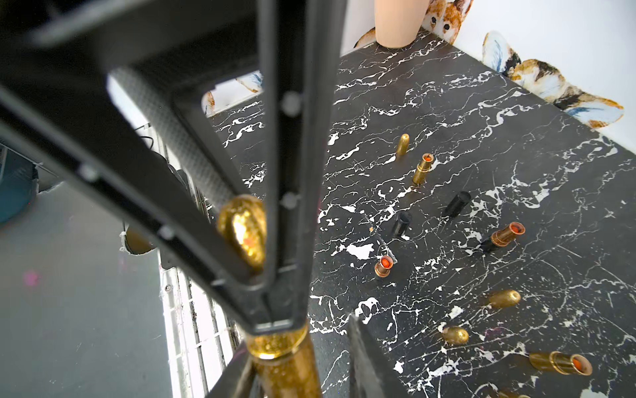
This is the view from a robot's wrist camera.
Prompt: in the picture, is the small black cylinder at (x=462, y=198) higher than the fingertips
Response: yes

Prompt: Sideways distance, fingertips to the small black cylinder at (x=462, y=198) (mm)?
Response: 229 millimeters right

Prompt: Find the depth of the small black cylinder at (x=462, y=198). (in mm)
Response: roughly 334 millimeters

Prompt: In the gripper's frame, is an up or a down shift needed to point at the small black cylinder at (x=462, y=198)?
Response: down

